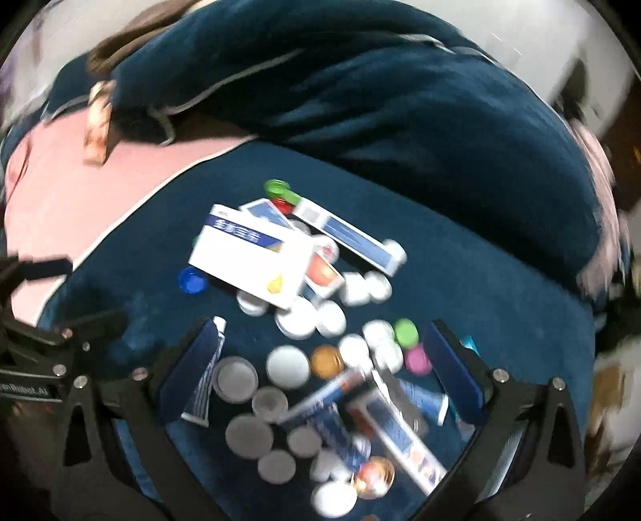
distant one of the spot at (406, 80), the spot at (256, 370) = The spot at (406, 80).
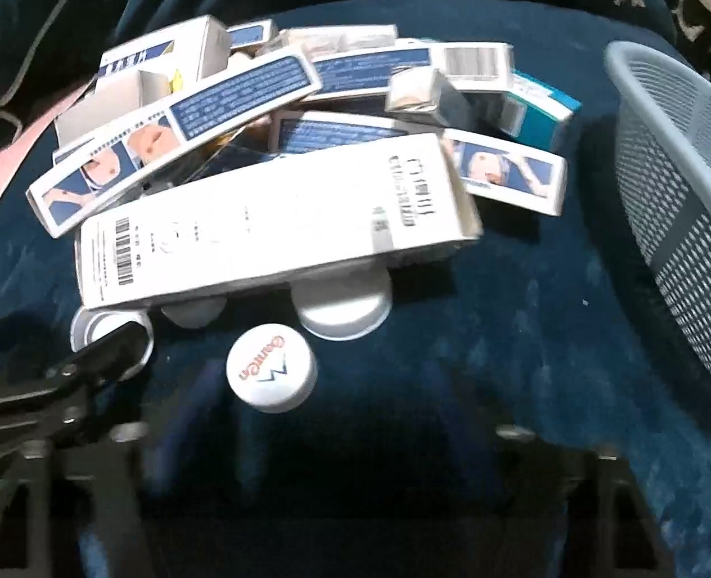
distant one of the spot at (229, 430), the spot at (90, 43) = The spot at (90, 43).
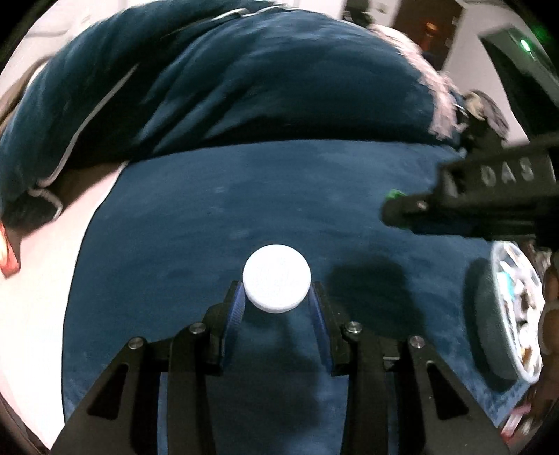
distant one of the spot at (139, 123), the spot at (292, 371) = The spot at (139, 123).
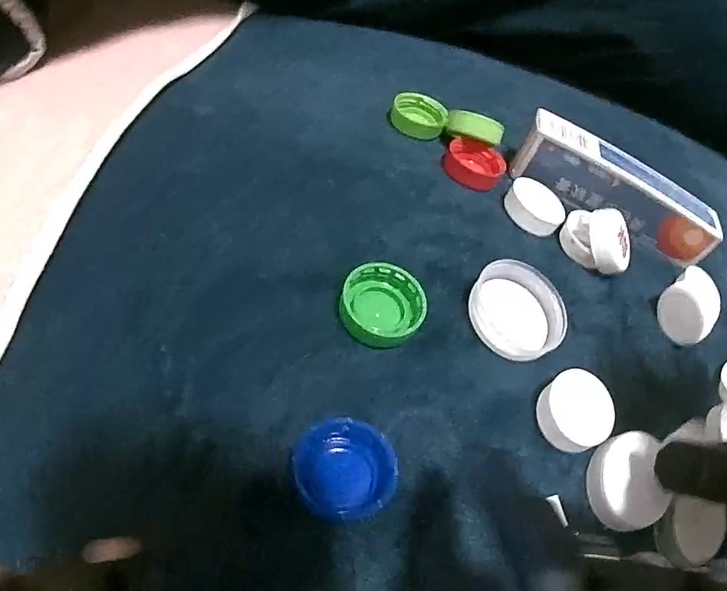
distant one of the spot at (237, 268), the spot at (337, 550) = The spot at (237, 268).
